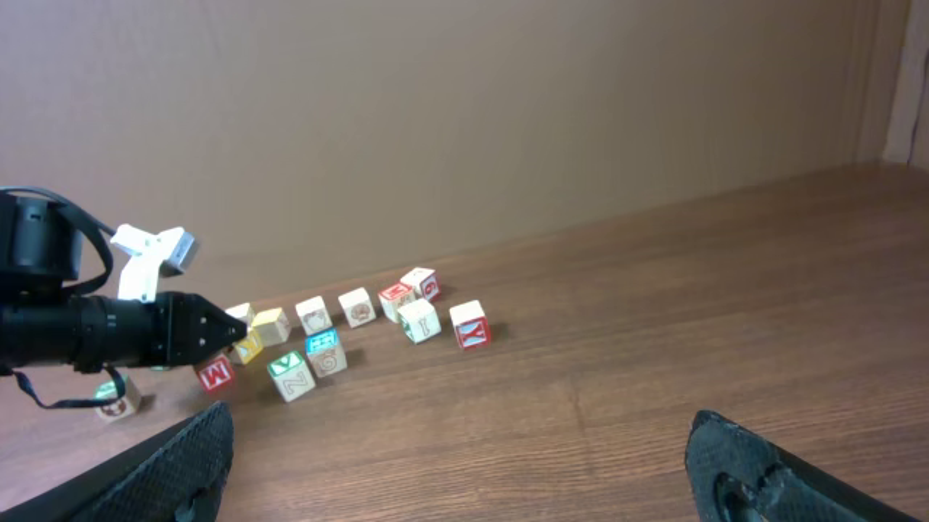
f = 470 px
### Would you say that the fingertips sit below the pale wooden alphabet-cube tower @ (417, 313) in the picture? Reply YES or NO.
YES

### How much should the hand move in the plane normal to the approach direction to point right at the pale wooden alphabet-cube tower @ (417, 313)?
left: 4.4 centimetres, down: 16.9 centimetres

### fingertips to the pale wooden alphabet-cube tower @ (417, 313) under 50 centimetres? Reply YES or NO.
YES

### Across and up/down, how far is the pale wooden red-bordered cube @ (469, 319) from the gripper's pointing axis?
right: 0.7 centimetres, down: 15.8 centimetres

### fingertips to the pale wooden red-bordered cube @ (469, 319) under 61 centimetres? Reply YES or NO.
YES

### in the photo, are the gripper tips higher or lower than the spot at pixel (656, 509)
higher

